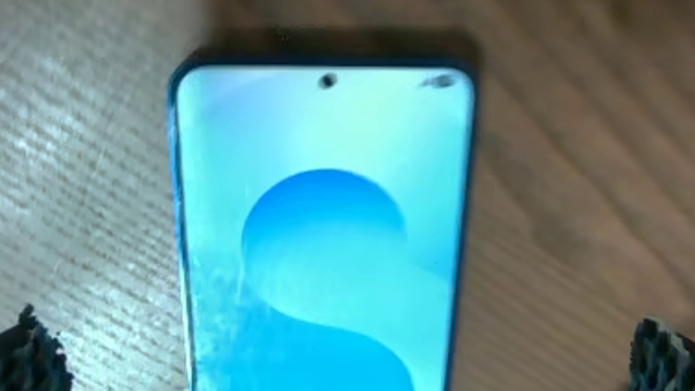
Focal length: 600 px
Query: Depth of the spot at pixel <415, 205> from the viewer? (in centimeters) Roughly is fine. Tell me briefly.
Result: The spot at pixel <415, 205> sits 16 centimeters from the camera.
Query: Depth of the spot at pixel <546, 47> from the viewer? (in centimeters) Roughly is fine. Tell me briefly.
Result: The spot at pixel <546, 47> sits 15 centimeters from the camera.
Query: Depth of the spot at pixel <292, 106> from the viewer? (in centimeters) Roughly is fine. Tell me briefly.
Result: The spot at pixel <292, 106> sits 14 centimeters from the camera.
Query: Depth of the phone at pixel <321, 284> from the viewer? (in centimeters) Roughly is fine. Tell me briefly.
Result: The phone at pixel <321, 284> sits 16 centimeters from the camera.
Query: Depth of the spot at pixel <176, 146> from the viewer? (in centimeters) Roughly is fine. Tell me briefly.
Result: The spot at pixel <176, 146> sits 14 centimeters from the camera.
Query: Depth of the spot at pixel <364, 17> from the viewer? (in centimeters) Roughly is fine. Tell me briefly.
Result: The spot at pixel <364, 17> sits 15 centimeters from the camera.
